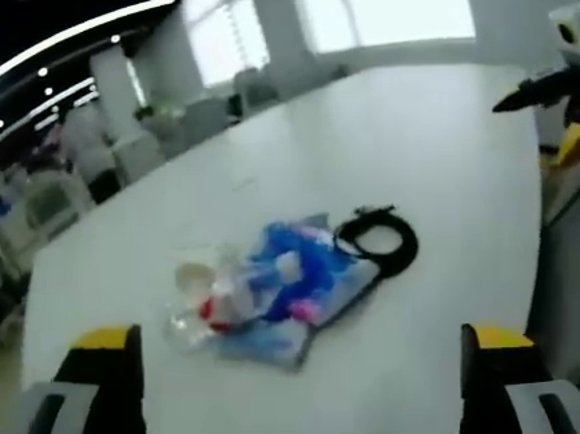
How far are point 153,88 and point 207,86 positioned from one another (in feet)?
6.88

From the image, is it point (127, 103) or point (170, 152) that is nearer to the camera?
point (170, 152)

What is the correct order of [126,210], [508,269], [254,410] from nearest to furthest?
[254,410] → [508,269] → [126,210]

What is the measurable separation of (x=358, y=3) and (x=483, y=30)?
3.886 feet

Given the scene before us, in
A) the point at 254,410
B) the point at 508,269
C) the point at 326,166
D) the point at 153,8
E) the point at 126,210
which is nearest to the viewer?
the point at 254,410

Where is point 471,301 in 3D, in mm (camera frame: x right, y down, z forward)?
(181, 86, 234)

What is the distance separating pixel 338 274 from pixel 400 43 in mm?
2585

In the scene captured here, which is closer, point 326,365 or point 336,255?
point 326,365

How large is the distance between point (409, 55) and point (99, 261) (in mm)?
2644

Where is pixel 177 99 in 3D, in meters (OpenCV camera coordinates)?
(-2.277, -2.328, 5.020)

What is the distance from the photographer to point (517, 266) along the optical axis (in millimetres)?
240

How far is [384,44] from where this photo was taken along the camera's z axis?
2.17 metres

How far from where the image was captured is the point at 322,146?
0.71m

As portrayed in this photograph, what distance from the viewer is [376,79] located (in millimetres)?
1421

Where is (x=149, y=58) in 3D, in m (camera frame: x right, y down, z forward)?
(-3.110, -3.422, 4.927)

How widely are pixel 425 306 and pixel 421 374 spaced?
76 mm

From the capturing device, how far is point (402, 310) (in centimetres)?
25.8

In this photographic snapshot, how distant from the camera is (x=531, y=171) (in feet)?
1.18

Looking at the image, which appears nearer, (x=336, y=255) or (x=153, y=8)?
(x=336, y=255)

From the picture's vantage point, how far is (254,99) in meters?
2.35

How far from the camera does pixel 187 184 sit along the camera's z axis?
76.2 centimetres

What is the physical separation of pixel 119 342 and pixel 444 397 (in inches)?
8.98

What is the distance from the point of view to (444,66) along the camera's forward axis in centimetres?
149.7
